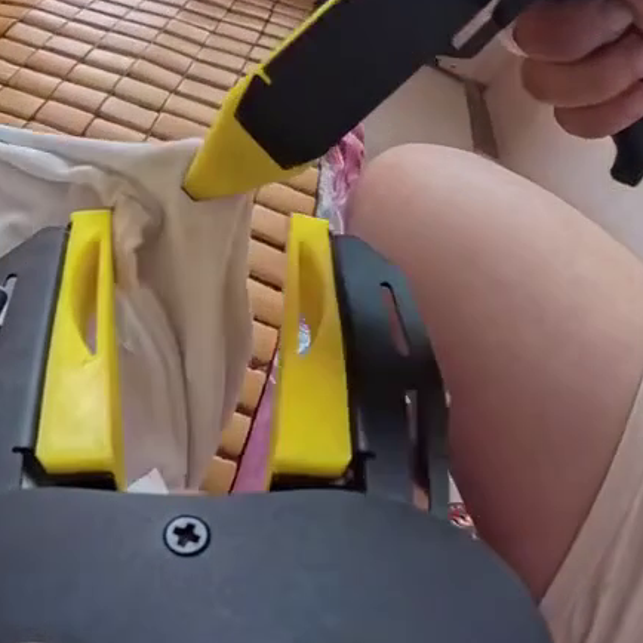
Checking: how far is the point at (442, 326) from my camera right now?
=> ~26.7 centimetres
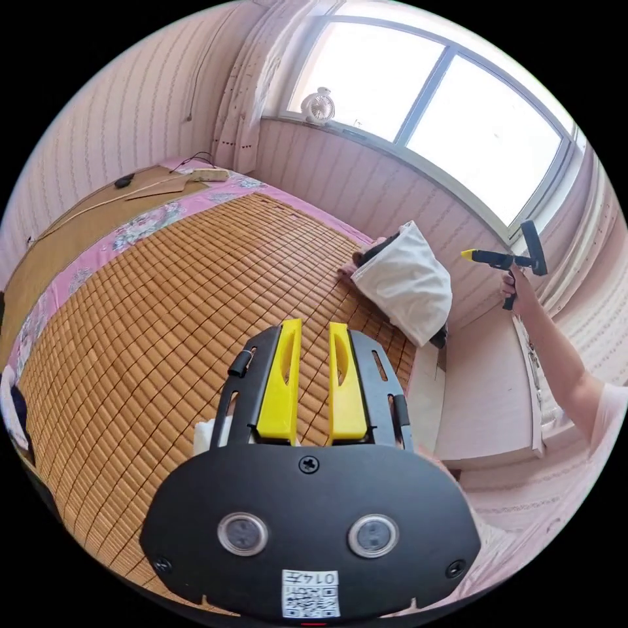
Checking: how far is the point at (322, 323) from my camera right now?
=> ~43.2 centimetres
